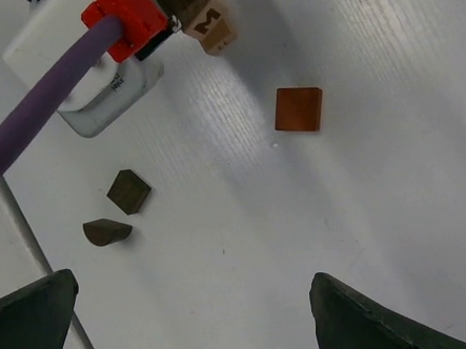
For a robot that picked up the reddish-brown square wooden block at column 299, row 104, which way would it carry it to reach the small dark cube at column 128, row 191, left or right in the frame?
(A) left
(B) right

(A) left

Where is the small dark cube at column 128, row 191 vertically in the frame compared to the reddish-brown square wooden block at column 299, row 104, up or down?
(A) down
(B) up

(A) down

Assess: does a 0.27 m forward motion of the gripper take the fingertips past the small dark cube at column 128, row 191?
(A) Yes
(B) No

(A) Yes

